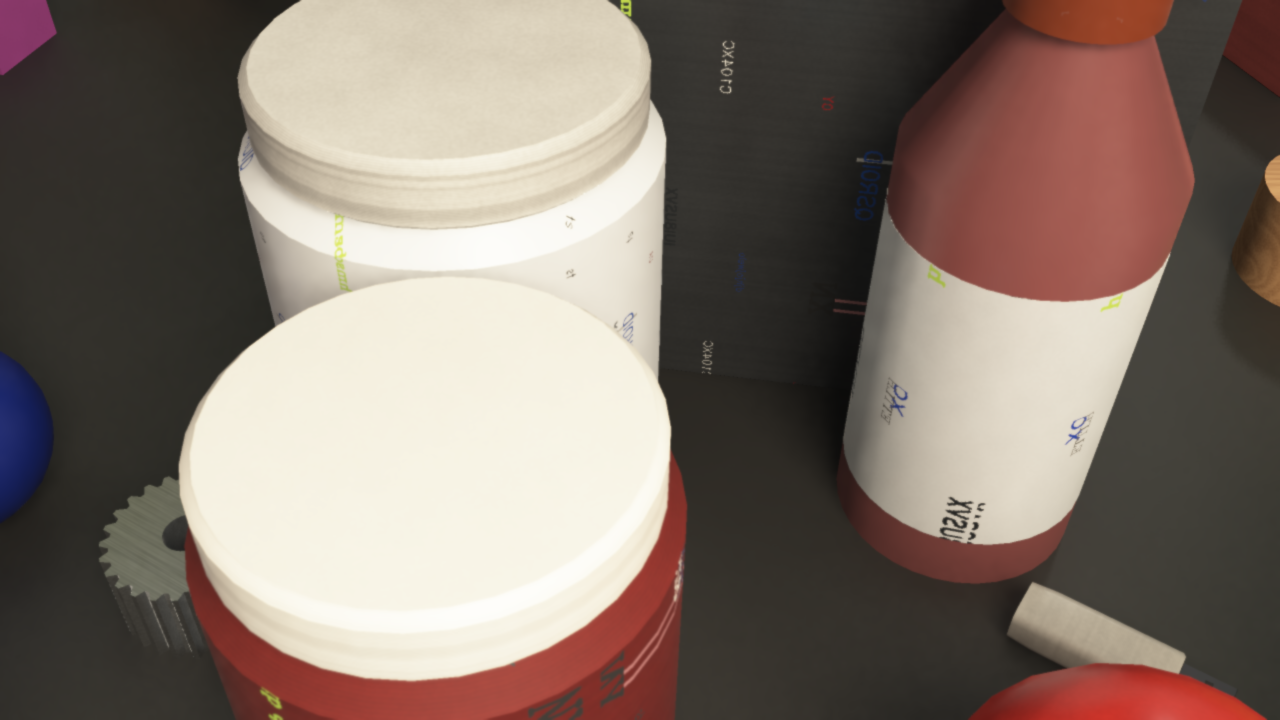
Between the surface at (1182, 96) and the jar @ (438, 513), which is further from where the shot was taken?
surface at (1182, 96)

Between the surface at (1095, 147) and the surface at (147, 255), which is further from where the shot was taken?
surface at (147, 255)

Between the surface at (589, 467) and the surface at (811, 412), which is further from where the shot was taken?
surface at (811, 412)

